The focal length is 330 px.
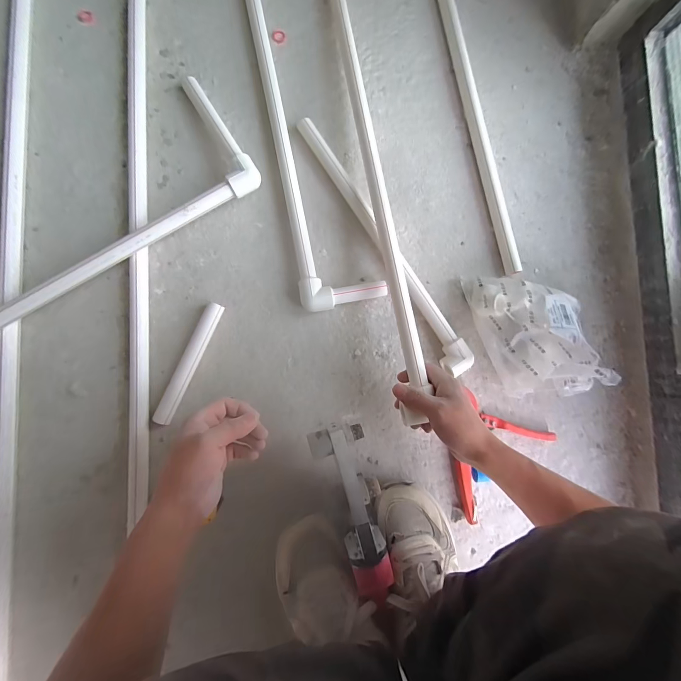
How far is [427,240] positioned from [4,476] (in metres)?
0.743

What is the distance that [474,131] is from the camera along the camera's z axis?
0.580 metres

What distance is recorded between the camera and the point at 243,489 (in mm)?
508

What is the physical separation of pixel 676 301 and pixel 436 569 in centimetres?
53.5

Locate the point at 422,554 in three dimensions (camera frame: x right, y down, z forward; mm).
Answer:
(114, 299, 464)

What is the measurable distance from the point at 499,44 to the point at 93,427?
3.153ft

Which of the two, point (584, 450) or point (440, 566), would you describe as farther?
point (584, 450)

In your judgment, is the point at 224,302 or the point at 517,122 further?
the point at 517,122

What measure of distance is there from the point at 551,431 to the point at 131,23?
964 mm

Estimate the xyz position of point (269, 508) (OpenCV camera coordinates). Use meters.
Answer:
(-0.109, 0.258, 0.511)

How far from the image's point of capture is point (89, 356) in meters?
0.521

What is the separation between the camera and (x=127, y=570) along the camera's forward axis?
30.7 centimetres

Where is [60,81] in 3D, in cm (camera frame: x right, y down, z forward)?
(-45.4, -42.0, 54.1)

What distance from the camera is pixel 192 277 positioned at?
0.536 meters

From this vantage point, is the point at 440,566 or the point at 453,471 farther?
the point at 453,471

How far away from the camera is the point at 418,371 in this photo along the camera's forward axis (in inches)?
17.98

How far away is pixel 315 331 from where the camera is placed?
1.771ft

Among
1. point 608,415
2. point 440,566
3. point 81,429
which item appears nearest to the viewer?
point 440,566

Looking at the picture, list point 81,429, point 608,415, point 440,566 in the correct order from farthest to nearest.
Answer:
1. point 608,415
2. point 81,429
3. point 440,566

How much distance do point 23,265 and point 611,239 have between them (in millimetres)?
979

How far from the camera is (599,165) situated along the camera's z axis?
24.24 inches

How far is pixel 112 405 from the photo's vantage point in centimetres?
51.7

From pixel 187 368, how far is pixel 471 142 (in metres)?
0.609
